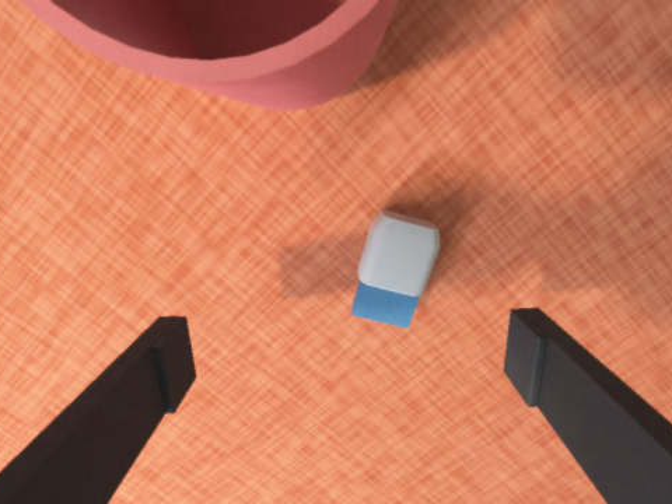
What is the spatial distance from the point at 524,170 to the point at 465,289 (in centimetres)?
5.1

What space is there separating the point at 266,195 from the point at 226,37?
5.4 cm

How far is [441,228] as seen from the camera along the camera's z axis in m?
0.145

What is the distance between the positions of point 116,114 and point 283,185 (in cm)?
6.4

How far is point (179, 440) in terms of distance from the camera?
180 mm

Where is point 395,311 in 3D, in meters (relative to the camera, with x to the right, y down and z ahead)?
(0.023, 0.023, 0.140)

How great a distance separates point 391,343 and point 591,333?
0.284 feet

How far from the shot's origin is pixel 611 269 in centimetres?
14.8

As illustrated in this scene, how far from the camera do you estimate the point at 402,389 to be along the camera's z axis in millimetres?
169

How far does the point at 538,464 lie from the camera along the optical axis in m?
0.181

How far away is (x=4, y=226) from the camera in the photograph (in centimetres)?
14.8

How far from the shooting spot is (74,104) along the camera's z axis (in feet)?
0.437

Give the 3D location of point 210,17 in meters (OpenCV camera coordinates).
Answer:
(-0.041, -0.076, 0.120)

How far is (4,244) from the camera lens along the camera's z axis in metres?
0.150

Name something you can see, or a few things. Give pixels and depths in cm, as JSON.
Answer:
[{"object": "plug", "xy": [395, 268], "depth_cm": 13.3}]
